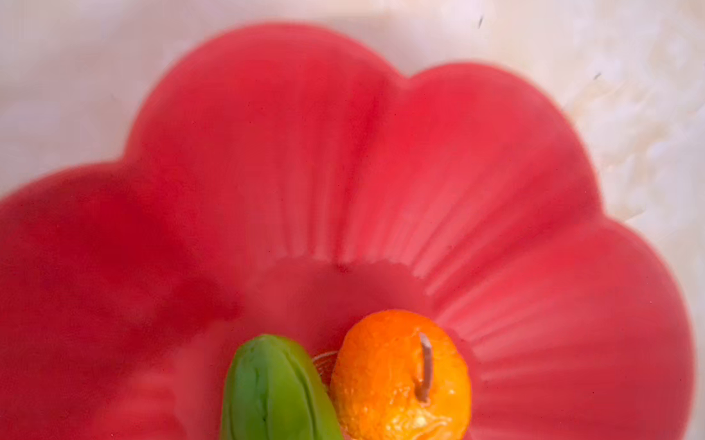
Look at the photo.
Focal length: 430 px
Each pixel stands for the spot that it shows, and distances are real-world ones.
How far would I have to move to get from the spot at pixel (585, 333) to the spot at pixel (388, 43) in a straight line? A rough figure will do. It comes to 14 centimeters.
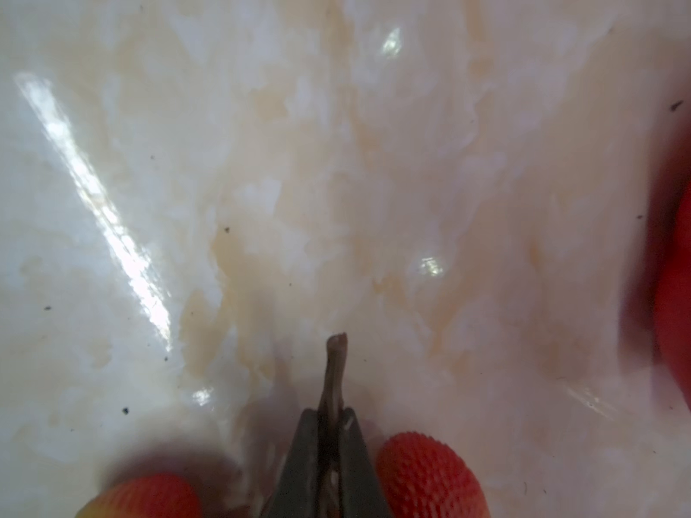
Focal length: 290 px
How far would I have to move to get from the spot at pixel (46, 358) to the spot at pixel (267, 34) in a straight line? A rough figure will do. It comes to 11 centimeters.
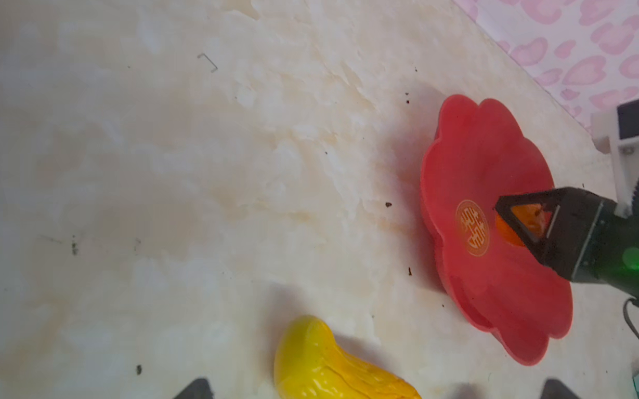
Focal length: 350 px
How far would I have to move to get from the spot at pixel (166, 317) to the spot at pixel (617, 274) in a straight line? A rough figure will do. It comes to 31 centimeters.
